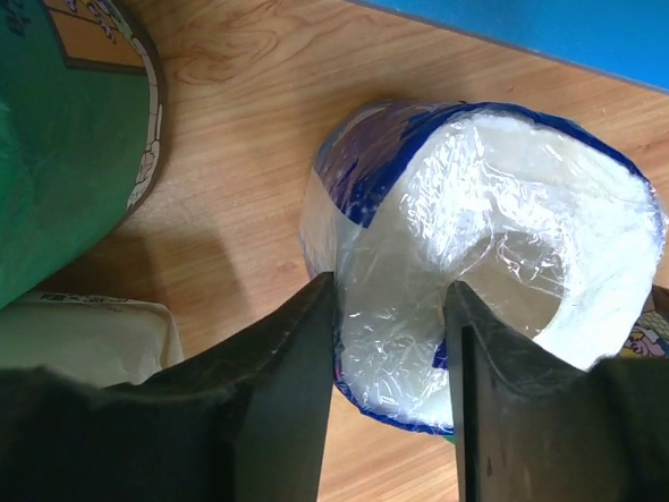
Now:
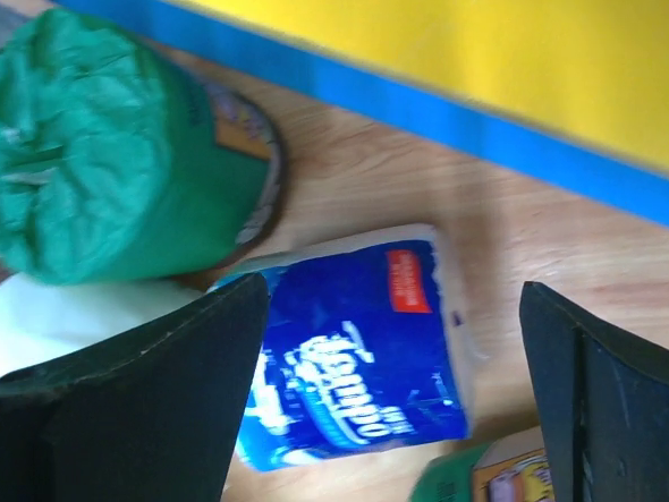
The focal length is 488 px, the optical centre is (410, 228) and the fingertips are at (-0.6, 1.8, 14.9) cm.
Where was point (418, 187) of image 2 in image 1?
[363, 75]
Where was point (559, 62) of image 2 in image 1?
out of view
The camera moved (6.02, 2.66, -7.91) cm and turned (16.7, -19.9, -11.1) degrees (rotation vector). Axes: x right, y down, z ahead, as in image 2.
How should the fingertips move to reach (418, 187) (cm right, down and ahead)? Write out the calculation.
In image 1: (363, 75)
Lens distortion: small
Without the rotation = (363, 75) rotated by (-16.7, 19.9, 11.1) degrees = (550, 230)
Shift in x = 550 - 418 = 132 px
Pixels from centre = 550 - 410 = 140 px
Depth = (focal length · move right - pixels from centre · move ahead) / shift = (488 · 6.02 - 140 · (-7.91)) / 132 = (2937.76 - (-1107.4)) / 132 = 4045.16 / 132 = 30.6 cm
Right of the camera = (x - centre x) · depth / focal length = (418 - 410) · 30.6 / 488 = 0.5 cm
Down from the camera = (y - centre y) · depth / focal length = (187 - 228) · 30.6 / 488 = -2.6 cm
From the fingertips = (right, down, depth) - fingertips = (0.5, -2.6, 30.6) - (-0.6, 1.8, 14.9) = (1.1, -4.4, 15.7) cm
Would the fingertips close on that exact spot? no
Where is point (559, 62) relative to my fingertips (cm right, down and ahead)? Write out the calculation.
In image 1: out of view, so can't triangulate
Estimated depth ≈ 15.7 cm
Right of the camera = (x - centre x) · depth / focal length = (559 - 410) · 15.7 / 488 = 4.8 cm
Down from the camera = (y - centre y) · depth / focal length = (62 - 228) · 15.7 / 488 = -5.3 cm
From the fingertips = (right, down, depth) - fingertips = (4.8, -5.3, 15.7) - (-0.6, 1.8, 14.9) = (5.4, -7.1, 0.8) cm
Would the fingertips close on that exact spot? no
